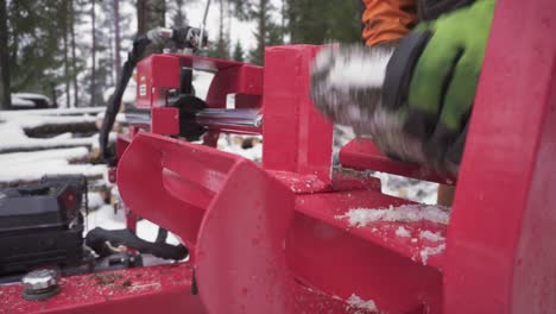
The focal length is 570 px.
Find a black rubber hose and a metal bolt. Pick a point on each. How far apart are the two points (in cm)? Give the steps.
Black rubber hose: pixel (119, 93), depth ~ 161.7 cm
Metal bolt: pixel (40, 284), depth ~ 95.8 cm
Gap in the image plane ~ 39.9 cm
Depth gap = 161.7 - 95.8 = 65.9 cm
Straight-line distance = sqrt(gap in the image plane**2 + depth gap**2) = sqrt(39.9**2 + 65.9**2) = 77.0 cm
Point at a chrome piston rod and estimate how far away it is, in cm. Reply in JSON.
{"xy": [212, 119], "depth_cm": 128.9}
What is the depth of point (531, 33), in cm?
59.2
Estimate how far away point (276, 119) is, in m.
1.000
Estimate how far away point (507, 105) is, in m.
0.603
